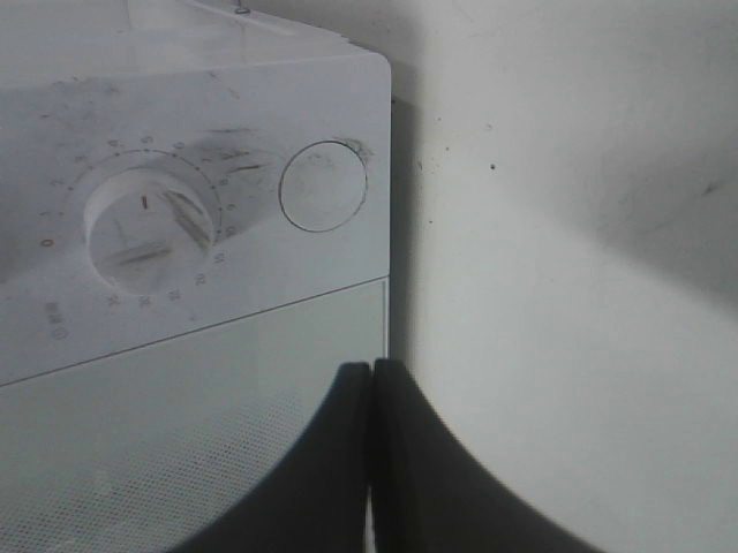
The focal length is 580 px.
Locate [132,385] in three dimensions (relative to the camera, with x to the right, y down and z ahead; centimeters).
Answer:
(-8.6, 4.8, 21.2)

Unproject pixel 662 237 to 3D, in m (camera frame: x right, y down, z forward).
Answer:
(0.073, -0.004, 0.144)

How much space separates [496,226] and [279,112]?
0.085 metres

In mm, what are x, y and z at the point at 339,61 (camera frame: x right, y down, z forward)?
(-10, -67, 199)

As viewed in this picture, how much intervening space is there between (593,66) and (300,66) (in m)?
0.093

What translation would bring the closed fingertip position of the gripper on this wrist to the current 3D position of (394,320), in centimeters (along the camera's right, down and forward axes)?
(1.3, 0.1, 16.0)

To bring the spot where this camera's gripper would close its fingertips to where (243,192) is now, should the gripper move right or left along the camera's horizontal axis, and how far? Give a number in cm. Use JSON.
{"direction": "left", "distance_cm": 4.4}

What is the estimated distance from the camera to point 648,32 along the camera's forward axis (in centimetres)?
13.6

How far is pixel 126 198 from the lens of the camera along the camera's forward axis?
0.549 ft

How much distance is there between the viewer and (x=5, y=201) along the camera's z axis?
0.168 m

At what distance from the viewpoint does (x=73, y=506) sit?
221 millimetres

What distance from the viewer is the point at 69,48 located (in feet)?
0.669

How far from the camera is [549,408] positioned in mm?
199

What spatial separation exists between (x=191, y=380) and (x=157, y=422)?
2.1 cm

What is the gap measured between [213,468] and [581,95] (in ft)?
0.665

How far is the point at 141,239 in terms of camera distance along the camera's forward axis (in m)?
0.174

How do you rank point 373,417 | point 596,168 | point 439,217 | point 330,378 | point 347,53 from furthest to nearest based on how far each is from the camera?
point 330,378, point 439,217, point 347,53, point 596,168, point 373,417

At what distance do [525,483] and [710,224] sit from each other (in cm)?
13.1

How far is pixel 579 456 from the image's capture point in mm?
190

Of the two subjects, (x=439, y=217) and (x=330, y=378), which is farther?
(x=330, y=378)

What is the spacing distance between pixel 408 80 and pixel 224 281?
108 millimetres

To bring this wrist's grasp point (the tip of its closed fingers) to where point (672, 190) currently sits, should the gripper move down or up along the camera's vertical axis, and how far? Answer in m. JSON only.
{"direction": "up", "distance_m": 0.046}

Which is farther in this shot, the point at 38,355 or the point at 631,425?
the point at 38,355

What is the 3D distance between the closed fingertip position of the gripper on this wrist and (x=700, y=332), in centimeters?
8.3

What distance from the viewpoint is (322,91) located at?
200 mm

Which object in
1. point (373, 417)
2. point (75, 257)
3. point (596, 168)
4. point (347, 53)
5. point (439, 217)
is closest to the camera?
point (373, 417)

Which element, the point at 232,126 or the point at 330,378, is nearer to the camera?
the point at 232,126
